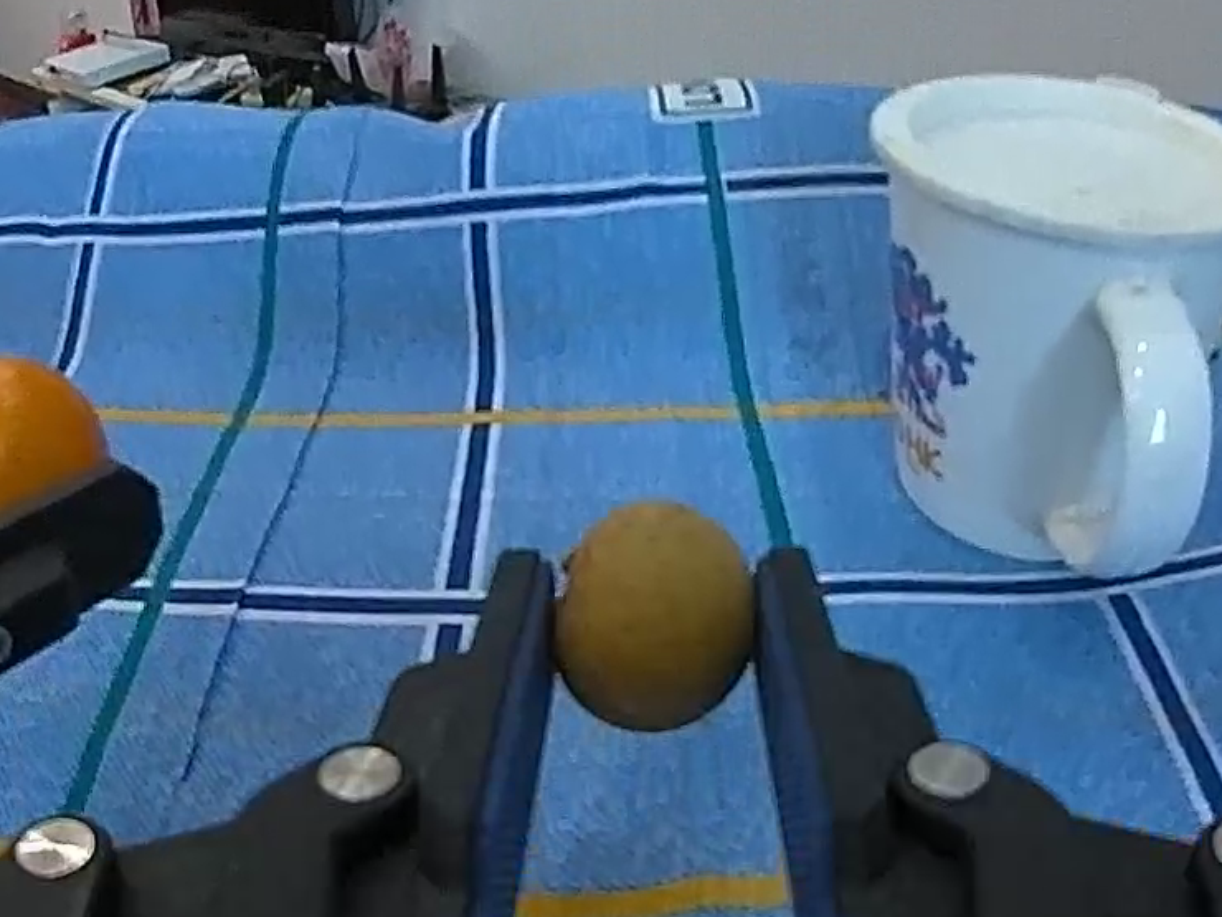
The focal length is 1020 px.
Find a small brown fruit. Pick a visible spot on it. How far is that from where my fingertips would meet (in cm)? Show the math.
Where the fingertips would meet: at (653, 606), depth: about 12.9 cm
Small brown fruit: at (654, 638), depth: about 11.0 cm
Ahead = object depth - fingertip depth = 11.0 - 12.9 = -1.9 cm
Right of the fingertips: about 0.0 cm
Down from the fingertips: about -0.2 cm
Total distance = sqrt(ahead^2 + right^2 + down^2) = sqrt((-1.9)^2 + 0.0^2 + (-0.2)^2) = 1.9 cm
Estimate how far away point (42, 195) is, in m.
0.34
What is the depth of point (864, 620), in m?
0.21
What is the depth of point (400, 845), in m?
0.07
